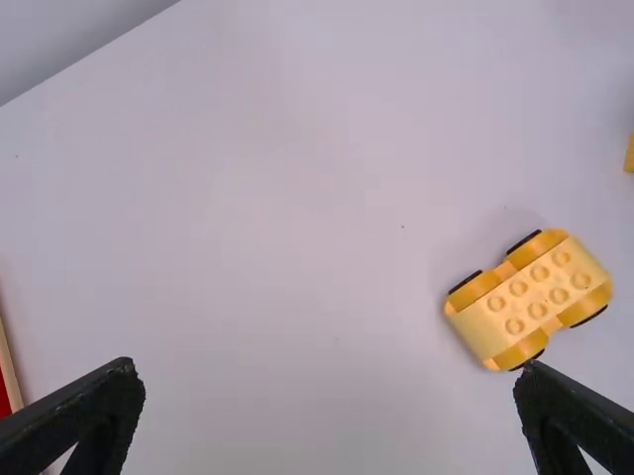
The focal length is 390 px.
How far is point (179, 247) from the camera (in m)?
0.307
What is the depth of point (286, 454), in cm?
25.4
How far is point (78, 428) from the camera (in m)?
0.072
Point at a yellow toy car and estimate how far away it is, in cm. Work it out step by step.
Pixel: (549, 286)
Endpoints: (466, 342), (591, 255)
Size in pixels = √((591 - 466)² + (342 - 255)²) = 152 px
Actual size ≈ 9.0 cm
Depth = focal length · actual size / size in pixels = 390 · 9.0 / 152 = 23.1 cm
